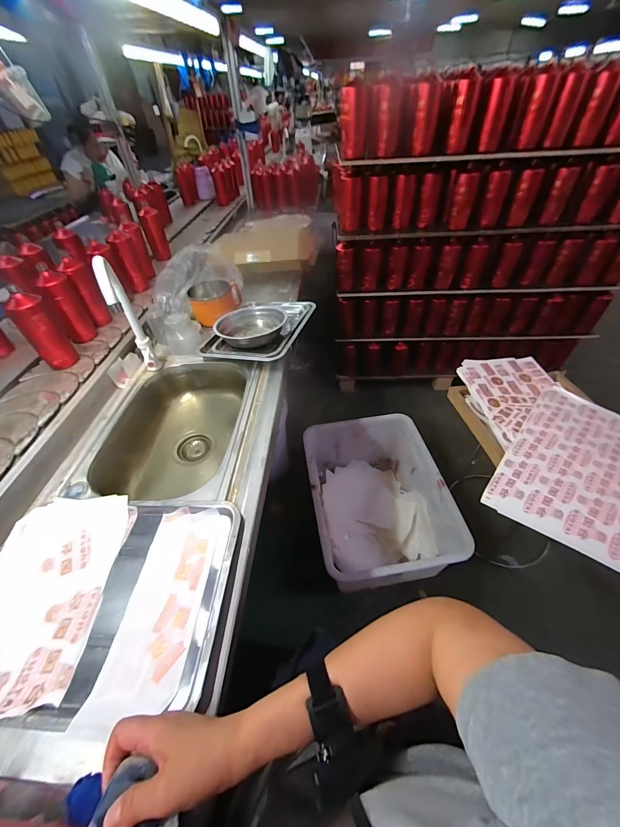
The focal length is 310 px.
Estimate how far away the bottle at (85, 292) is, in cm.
93.7
